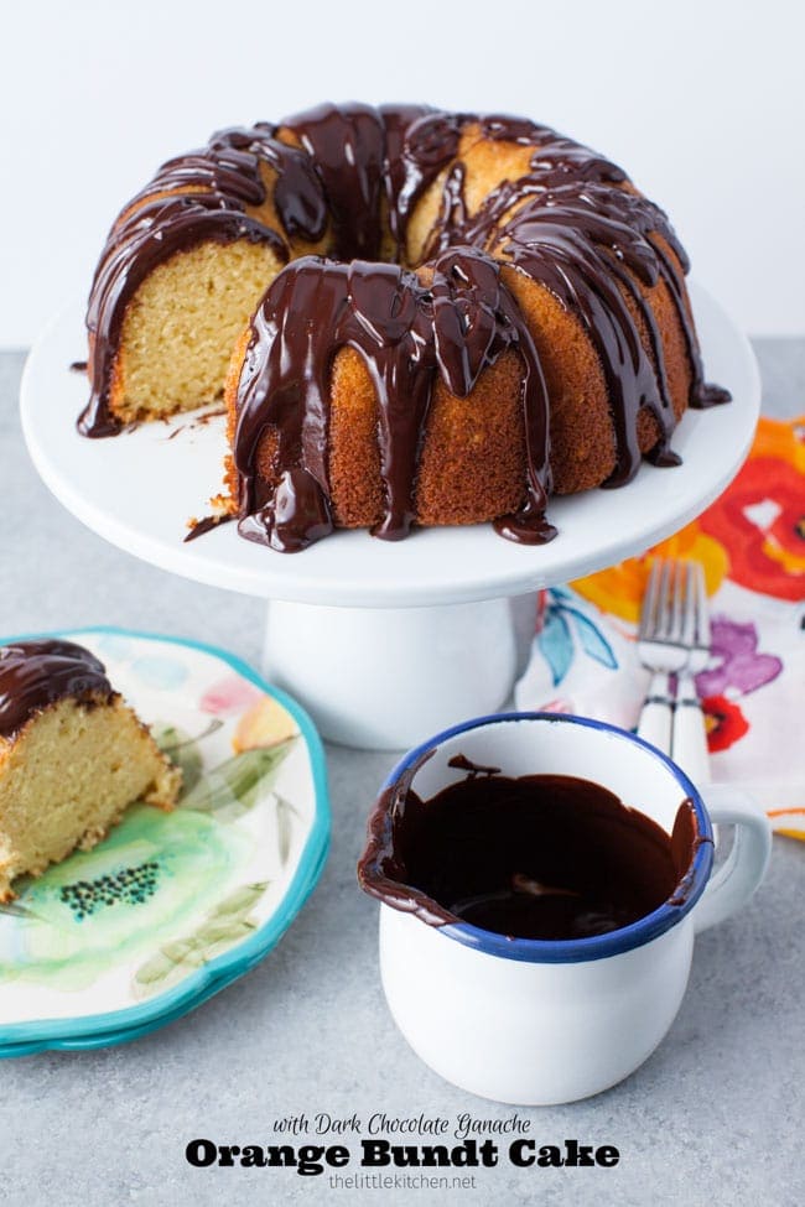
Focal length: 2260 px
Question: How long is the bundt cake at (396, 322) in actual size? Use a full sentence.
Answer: Based on the photo, the length of the bundt cake at (396, 322) is estimated at 20.8 cm.

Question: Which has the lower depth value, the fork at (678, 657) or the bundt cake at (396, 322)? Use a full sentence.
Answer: When the fork at (678, 657) and the bundt cake at (396, 322) are compared by distance to the camera, the closer is the bundt cake.

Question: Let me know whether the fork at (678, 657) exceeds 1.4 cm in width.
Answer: Yes

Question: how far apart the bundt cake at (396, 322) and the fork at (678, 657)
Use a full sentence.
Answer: The vector from the bundt cake at (396, 322) to the fork at (678, 657) has a length of 19.8 cm.

